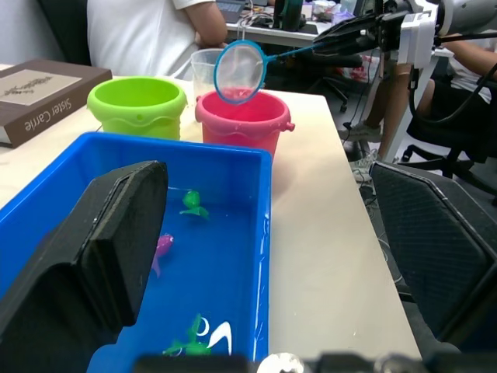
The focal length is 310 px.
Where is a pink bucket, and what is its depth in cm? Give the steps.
Location: (252, 123)
Edges: (196, 109), (292, 129)
Size in pixels = sqrt((292 - 196)^2 + (129 - 109)^2) = 98 px
Physical size: about 11.1 cm
Distance from the camera = focal length * physical size / size in pixels = 310 * 11.1 / 98 = 35.1 cm
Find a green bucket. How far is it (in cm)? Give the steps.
Location: (156, 109)
Edges: (87, 99), (182, 110)
Size in pixels = sqrt((182 - 87)^2 + (110 - 99)^2) = 96 px
Physical size: about 10.4 cm
Distance from the camera = focal length * physical size / size in pixels = 310 * 10.4 / 96 = 33.6 cm
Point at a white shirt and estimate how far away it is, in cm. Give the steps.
Location: (137, 36)
Edges: (88, 37), (194, 37)
Size in pixels = 194 - 88 = 106 px
Physical size: about 29.8 cm
Distance from the camera = focal length * physical size / size in pixels = 310 * 29.8 / 106 = 87.2 cm
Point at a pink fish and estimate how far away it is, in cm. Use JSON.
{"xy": [166, 240], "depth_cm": 27.2}
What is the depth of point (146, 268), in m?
0.076
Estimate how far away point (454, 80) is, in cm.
124.8
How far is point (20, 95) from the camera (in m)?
0.478
